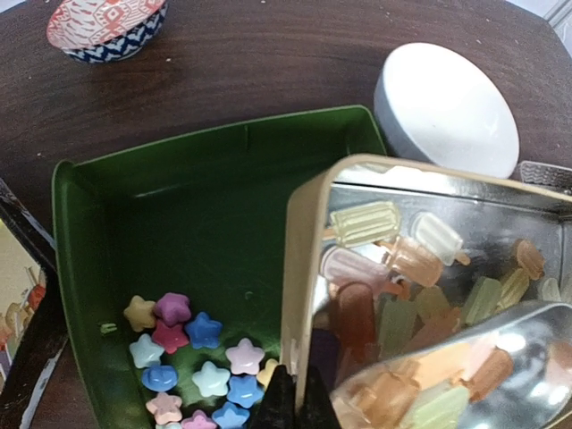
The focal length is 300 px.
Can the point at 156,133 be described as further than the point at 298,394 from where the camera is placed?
Yes

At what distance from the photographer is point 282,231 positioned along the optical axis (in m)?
0.20

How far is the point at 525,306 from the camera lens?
116mm

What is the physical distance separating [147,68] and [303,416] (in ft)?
0.92

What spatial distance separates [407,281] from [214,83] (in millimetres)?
213

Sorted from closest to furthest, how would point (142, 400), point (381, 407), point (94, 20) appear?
point (381, 407), point (142, 400), point (94, 20)

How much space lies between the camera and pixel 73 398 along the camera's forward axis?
15.7cm

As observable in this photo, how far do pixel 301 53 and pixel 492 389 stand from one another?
287 mm

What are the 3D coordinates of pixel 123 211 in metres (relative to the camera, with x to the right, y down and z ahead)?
(-0.120, -0.009, 0.190)

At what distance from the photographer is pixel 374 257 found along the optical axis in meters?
0.11

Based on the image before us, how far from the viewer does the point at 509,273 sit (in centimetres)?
11.9

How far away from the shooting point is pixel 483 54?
292mm

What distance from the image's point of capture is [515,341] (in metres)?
0.11

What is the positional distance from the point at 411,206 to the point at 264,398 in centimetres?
8.5

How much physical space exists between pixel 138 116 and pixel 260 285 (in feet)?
0.55

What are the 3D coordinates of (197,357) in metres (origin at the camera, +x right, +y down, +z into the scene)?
(-0.061, 0.085, 0.174)

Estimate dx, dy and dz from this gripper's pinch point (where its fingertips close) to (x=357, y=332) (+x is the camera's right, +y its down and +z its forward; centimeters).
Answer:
(2.3, -1.1, 1.7)

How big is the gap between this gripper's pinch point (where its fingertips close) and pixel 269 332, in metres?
0.10

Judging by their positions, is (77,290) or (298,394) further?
(77,290)

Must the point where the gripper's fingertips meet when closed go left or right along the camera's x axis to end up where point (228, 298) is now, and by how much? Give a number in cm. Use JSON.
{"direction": "left", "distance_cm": 4.3}

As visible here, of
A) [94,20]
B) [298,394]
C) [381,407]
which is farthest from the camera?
[94,20]

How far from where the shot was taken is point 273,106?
229 millimetres

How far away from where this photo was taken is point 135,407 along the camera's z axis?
0.467ft

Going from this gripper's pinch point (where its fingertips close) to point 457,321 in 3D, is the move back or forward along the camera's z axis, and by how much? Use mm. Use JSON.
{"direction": "forward", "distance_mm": 20}

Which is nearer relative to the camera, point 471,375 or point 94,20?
point 471,375

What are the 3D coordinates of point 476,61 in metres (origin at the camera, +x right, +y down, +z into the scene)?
(0.224, -0.199, 0.285)

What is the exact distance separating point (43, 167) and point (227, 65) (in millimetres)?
184
